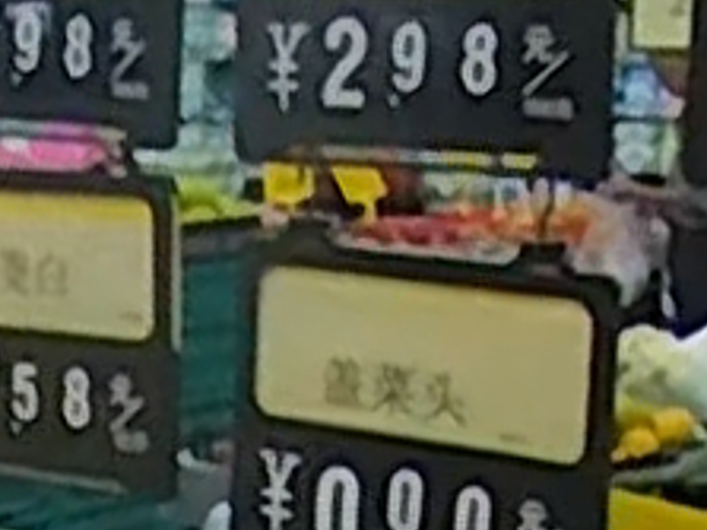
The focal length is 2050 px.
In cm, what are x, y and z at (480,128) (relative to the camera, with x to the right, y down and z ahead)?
(6.7, -7.2, 108.7)

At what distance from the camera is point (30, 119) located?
1305 millimetres

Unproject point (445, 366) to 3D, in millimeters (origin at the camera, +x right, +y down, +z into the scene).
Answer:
(50, 55, 1113)

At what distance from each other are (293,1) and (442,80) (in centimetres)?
12.2

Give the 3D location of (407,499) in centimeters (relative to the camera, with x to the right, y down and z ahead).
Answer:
(2.9, 12.8, 111.6)

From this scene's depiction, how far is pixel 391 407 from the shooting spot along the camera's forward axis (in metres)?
1.13

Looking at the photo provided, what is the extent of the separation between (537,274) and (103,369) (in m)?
0.33

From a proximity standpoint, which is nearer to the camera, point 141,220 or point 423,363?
point 423,363

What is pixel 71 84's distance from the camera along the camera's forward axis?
1280 millimetres

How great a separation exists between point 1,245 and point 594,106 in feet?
1.41

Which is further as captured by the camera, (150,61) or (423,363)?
(150,61)

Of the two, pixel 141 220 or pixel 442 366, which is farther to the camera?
pixel 141 220

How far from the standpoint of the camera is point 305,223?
115.9 centimetres

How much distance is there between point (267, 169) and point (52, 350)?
0.21 meters

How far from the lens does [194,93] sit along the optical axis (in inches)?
47.93

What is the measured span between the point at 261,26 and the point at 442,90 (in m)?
0.14

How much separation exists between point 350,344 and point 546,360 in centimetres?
12.6

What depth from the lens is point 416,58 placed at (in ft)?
3.66

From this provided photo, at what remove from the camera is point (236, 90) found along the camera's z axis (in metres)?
1.19

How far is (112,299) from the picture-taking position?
1.26m

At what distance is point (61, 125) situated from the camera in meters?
1.29
